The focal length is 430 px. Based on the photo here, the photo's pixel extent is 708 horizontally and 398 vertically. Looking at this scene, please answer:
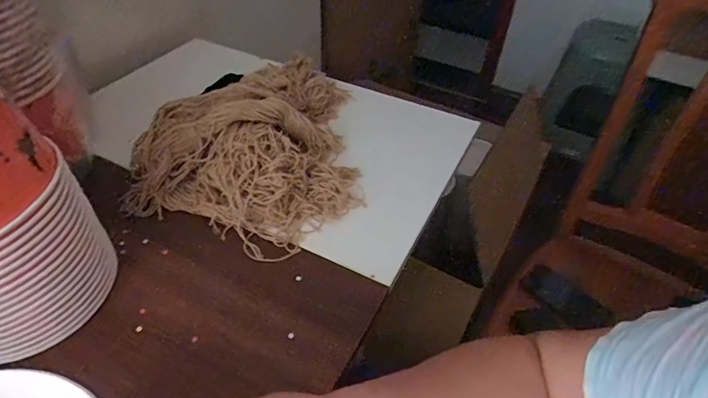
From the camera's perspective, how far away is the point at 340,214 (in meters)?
0.532

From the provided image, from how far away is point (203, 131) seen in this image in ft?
1.699

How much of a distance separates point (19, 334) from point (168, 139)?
244 millimetres

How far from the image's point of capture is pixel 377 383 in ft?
0.930

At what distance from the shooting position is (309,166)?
53.0 cm

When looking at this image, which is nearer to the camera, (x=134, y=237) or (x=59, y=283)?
(x=59, y=283)

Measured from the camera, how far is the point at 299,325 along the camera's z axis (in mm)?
419

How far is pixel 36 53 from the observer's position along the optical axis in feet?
1.447

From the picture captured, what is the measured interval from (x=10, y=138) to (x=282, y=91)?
35.4cm

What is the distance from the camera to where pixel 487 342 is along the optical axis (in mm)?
345

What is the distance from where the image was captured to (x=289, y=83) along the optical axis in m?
0.628

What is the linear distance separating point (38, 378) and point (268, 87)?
44.4cm

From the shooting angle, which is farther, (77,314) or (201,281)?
(201,281)

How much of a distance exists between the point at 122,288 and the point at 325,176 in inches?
9.85

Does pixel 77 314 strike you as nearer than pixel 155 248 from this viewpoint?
Yes

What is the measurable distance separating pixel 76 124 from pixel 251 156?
229 mm

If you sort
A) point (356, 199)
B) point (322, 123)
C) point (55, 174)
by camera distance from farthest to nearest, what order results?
point (322, 123), point (356, 199), point (55, 174)

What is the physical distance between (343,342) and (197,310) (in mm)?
149

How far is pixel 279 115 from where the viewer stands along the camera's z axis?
0.546 meters

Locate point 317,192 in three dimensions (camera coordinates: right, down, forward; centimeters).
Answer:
(-4.4, -0.7, 52.6)

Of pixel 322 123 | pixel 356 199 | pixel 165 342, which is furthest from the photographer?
pixel 322 123

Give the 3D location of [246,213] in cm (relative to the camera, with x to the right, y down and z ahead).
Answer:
(-12.0, 1.6, 48.7)

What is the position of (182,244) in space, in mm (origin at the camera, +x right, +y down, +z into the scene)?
(-194, 51, 490)
